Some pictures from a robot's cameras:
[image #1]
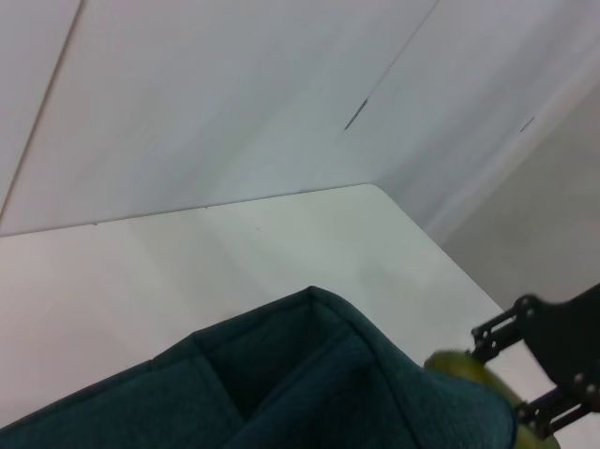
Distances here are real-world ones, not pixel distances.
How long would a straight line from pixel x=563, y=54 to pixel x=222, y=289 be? 86.0 cm.
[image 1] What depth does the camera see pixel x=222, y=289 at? 52.3 cm.
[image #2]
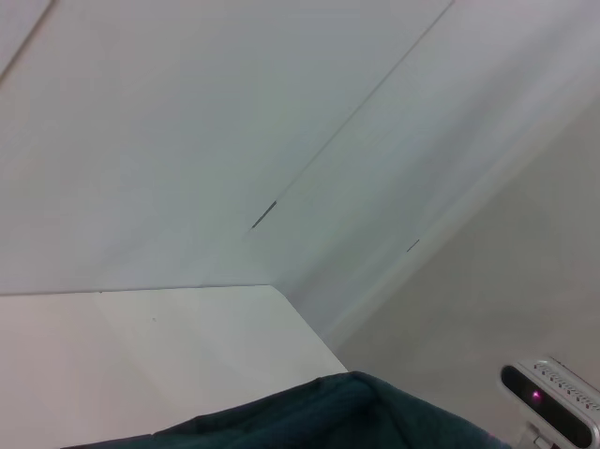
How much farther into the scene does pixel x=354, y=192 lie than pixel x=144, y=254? 26.8 cm.
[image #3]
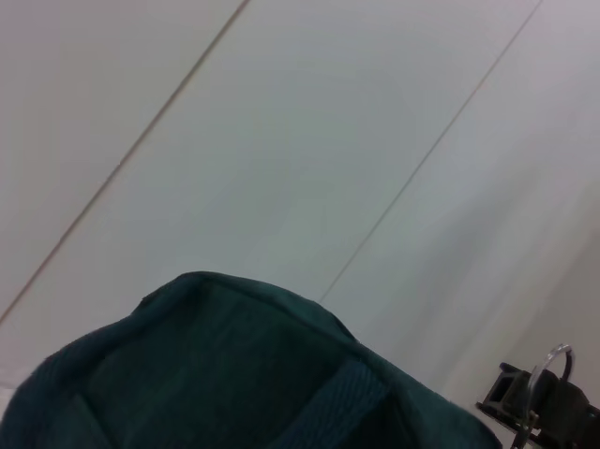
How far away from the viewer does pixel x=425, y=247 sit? 90.3 cm.
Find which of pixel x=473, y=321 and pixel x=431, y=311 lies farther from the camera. Pixel x=473, y=321.
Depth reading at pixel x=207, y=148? 48.4 cm.
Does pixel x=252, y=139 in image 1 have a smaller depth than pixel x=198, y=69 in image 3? Nope.
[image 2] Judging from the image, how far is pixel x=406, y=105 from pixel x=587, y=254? 112.9 cm.
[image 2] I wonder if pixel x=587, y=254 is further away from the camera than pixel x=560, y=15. Yep.
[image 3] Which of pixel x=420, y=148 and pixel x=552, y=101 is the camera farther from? Pixel x=552, y=101.
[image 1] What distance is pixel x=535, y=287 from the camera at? 169.6 cm.
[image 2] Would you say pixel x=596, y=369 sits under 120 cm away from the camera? Nope.
